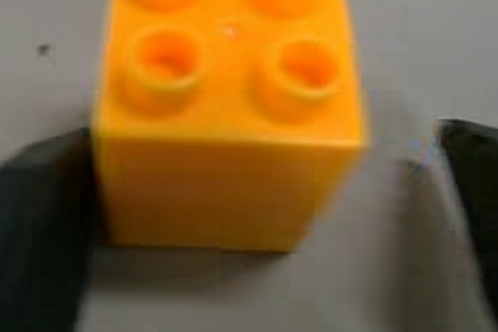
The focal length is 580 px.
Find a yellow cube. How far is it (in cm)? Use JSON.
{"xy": [231, 121], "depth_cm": 7.1}
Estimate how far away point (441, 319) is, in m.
0.09
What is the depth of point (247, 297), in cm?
9.2
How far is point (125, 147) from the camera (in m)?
0.07
